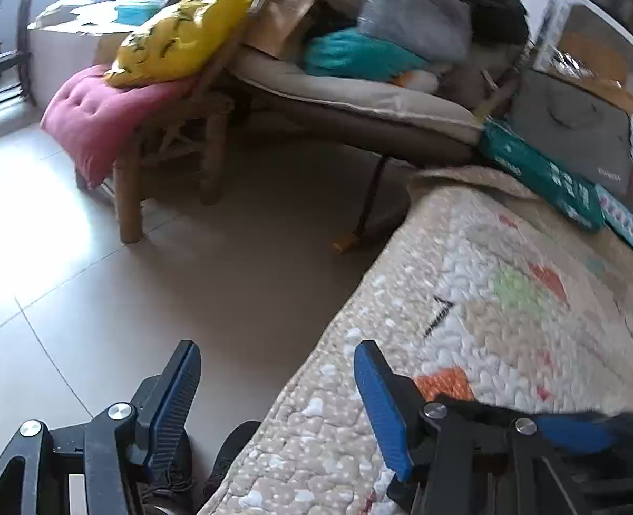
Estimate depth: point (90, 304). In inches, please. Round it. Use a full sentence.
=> The camera sees point (90, 304) at a depth of 21 in.
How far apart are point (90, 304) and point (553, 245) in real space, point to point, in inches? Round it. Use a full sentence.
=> Taking depth into account, point (90, 304) and point (553, 245) are 36 in apart.
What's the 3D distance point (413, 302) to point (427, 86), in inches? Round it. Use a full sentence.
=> The distance of point (413, 302) from point (427, 86) is about 22 in.
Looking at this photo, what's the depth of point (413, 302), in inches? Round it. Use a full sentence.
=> Along the camera's viewing axis, point (413, 302) is 13 in out.
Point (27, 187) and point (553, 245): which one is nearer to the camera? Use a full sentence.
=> Out of point (27, 187) and point (553, 245), closest to the camera is point (553, 245).
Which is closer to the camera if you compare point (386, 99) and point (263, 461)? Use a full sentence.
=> From the camera's viewpoint, the closer of point (386, 99) and point (263, 461) is point (263, 461).
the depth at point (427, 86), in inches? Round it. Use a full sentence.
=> The camera sees point (427, 86) at a depth of 25 in.
